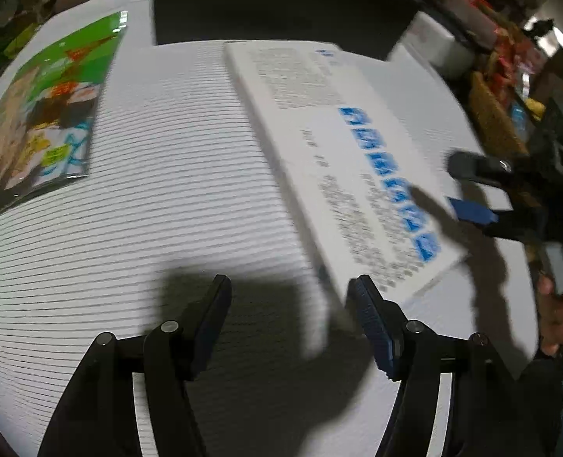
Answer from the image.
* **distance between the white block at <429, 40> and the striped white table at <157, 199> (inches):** 19.2
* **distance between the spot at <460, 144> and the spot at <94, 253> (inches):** 16.1
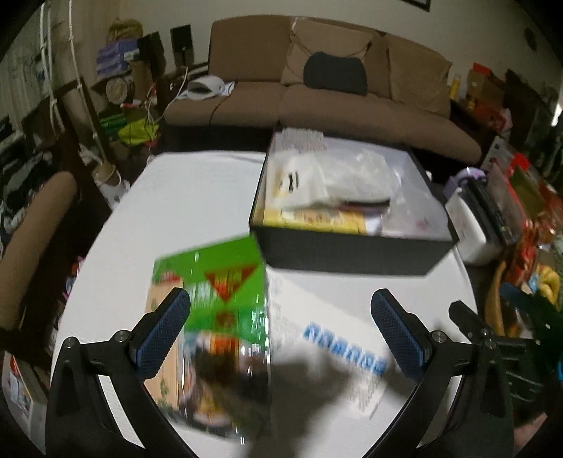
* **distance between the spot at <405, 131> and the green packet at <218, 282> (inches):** 42.1
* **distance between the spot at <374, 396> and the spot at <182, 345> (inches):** 10.8
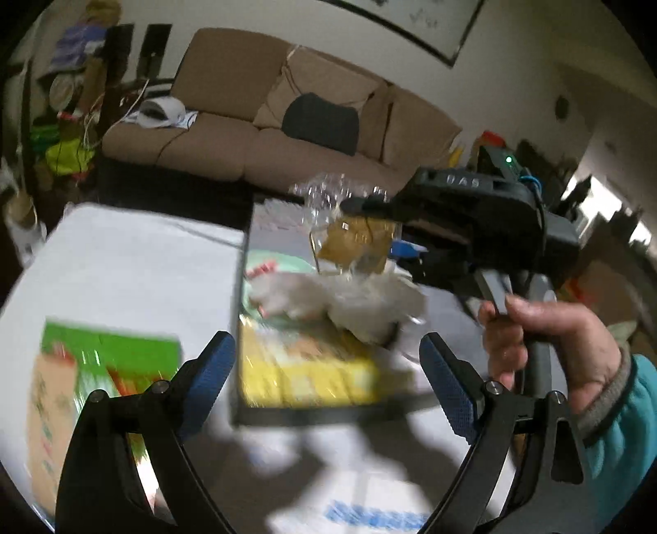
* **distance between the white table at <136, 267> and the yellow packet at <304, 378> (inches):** 11.4
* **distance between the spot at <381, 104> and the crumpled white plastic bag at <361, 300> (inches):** 54.1
